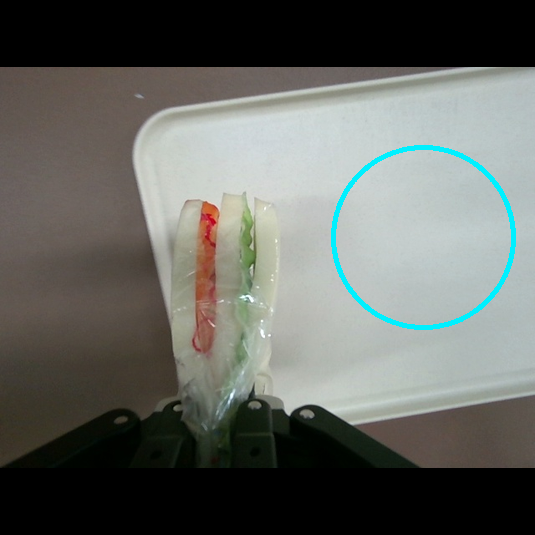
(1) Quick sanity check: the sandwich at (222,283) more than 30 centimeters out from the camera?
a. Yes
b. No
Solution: b
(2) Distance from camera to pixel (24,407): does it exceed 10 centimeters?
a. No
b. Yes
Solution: b
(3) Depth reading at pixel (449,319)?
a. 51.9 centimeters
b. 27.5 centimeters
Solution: b
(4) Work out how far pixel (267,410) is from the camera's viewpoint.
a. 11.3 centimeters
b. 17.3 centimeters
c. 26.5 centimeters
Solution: a
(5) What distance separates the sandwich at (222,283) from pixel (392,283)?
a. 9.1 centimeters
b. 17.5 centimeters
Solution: b
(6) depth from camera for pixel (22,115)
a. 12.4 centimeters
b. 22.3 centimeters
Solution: b
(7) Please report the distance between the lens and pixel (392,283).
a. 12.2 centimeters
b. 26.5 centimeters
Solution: b
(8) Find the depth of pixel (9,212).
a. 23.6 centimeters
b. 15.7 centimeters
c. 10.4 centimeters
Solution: a
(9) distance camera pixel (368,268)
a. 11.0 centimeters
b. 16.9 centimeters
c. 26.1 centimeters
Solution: c
